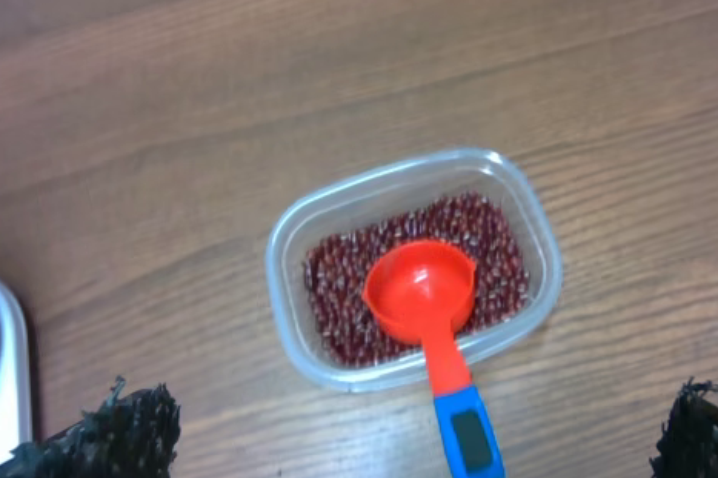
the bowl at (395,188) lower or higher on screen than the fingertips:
higher
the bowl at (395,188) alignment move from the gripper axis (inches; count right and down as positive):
(-0.8, +1.1)
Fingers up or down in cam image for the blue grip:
down
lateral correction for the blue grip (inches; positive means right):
+0.8
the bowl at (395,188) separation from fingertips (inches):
8.7
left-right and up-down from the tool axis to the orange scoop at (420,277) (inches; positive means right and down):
(-0.2, +3.2)
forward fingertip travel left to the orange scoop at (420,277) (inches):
8.0
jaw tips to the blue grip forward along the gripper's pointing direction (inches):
3.4
